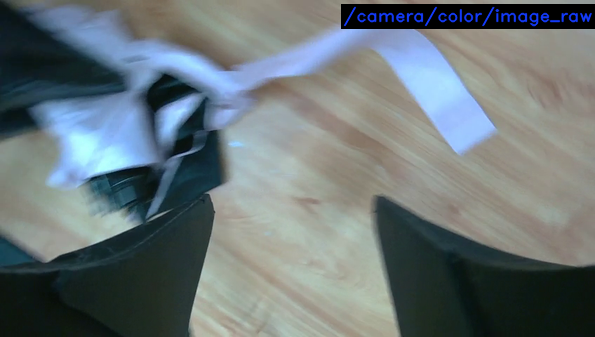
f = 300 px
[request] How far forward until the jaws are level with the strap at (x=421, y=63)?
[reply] 111 millimeters.
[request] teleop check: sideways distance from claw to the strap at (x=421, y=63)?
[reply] Right: 96 millimeters.
